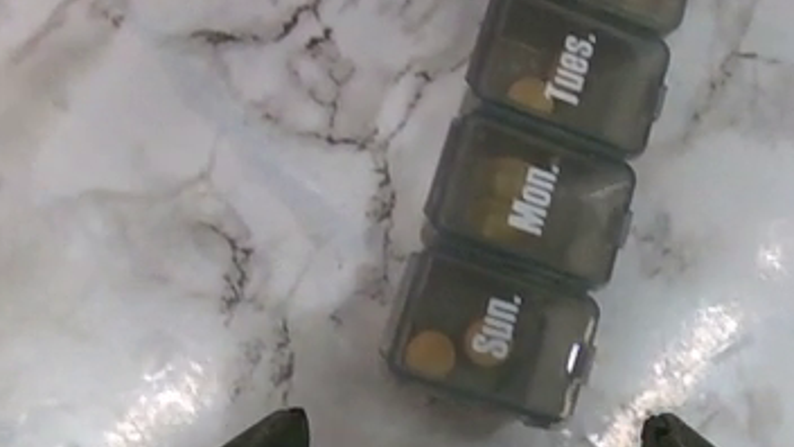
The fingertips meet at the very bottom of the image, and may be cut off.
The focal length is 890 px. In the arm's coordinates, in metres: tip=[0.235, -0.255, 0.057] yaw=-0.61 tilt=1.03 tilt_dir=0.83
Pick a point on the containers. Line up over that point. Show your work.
Containers: pixel (565, 91)
Where the gripper would land: (440, 442)
Error right in the picture ~ 0.022 m
Error up in the picture ~ 0.070 m
Picture right, in the arm's axes = (cos(yaw), sin(yaw)) = (cos(-0.61), sin(-0.61)) = (0.820, -0.573)
Picture up, in the arm's axes = (-sin(yaw), cos(yaw)) = (0.573, 0.820)
Move = error right * picture right + error up * picture up = 0.022 * (0.820, -0.573) + 0.070 * (0.573, 0.820) = (0.058, 0.045) m
New position = tip + move = (0.235, -0.255) + (0.058, 0.045) = (0.293, -0.210) m
Length of the move = sqrt(0.058**2 + 0.045**2) = 0.073 m
Lined up already (within 0.02 m)? 0.073 >= 0.02, so no
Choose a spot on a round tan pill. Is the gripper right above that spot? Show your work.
Round tan pill: pixel (429, 353)
Where the gripper would land: (440, 442)
Error right in the picture ~ -0.004 m
Error up in the picture ~ 0.017 m
Picture right, in the arm's axes = (cos(yaw), sin(yaw)) = (cos(-0.61), sin(-0.61)) = (0.820, -0.573)
Picture up, in the arm's axes = (-sin(yaw), cos(yaw)) = (0.573, 0.820)
Move = error right * picture right + error up * picture up = -0.004 * (0.820, -0.573) + 0.017 * (0.573, 0.820) = (0.006, 0.016) m
New position = tip + move = (0.235, -0.255) + (0.006, 0.016) = (0.241, -0.239) m
Length of the move = sqrt(0.006**2 + 0.016**2) = 0.017 m
Lined up (within 0.02 m)? 0.017 < 0.02, so yes
